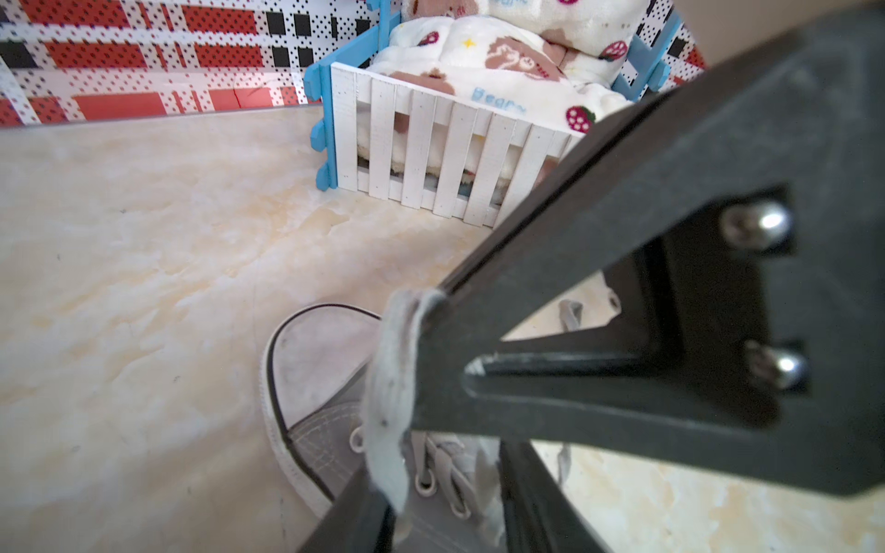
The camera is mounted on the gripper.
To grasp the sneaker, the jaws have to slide left.
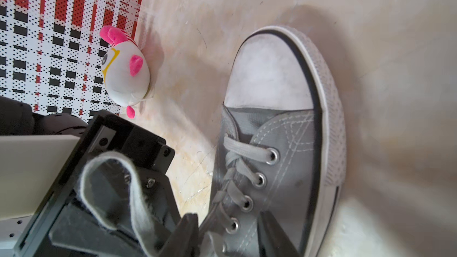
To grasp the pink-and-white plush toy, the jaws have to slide left.
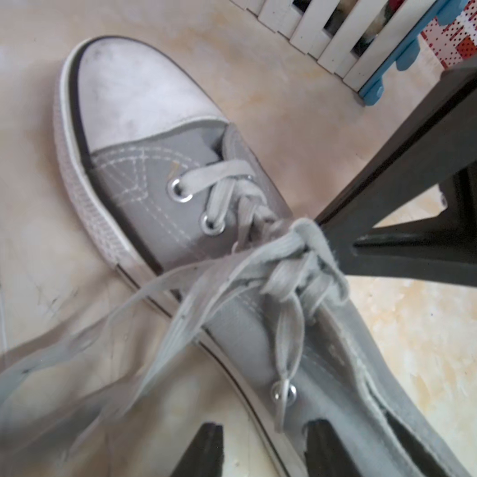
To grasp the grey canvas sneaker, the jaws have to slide left.
